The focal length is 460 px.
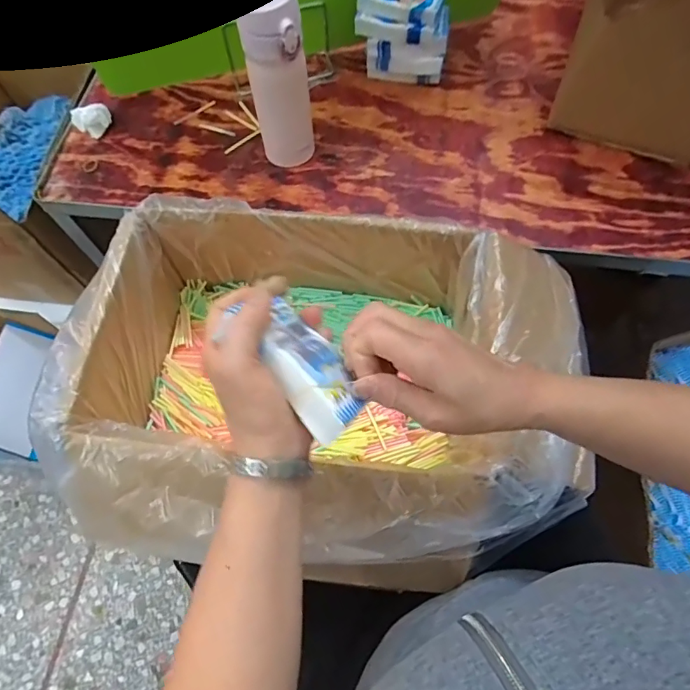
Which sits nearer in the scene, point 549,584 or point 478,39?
point 549,584

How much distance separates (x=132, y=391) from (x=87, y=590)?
2.442 ft

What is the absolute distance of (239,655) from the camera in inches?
10.17

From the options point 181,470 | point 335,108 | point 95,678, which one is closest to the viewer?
point 181,470

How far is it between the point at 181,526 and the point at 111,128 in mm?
595

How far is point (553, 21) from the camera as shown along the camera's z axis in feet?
2.52

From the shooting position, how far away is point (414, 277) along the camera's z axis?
57.7 centimetres

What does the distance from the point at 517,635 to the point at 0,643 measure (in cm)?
120.4

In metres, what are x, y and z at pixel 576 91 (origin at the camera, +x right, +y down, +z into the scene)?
(0.298, -0.327, 0.613)

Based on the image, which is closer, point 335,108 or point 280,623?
point 280,623

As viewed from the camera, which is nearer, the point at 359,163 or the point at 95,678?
the point at 359,163

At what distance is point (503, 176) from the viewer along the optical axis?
2.053 ft

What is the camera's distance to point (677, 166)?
0.64m

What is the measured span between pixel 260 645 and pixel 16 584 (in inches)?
42.27

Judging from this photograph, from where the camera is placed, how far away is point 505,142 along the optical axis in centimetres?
65.3

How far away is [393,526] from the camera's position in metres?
0.35

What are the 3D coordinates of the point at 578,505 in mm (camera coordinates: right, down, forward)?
(228, 158, 449)

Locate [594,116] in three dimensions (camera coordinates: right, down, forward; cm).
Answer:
(32.9, -30.2, 62.8)

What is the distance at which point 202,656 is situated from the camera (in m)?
0.26

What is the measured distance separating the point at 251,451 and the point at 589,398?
0.708 feet

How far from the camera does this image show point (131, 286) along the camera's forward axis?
1.690 ft

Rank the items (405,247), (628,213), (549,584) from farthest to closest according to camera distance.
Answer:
(628,213), (405,247), (549,584)

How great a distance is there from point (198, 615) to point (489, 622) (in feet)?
0.56
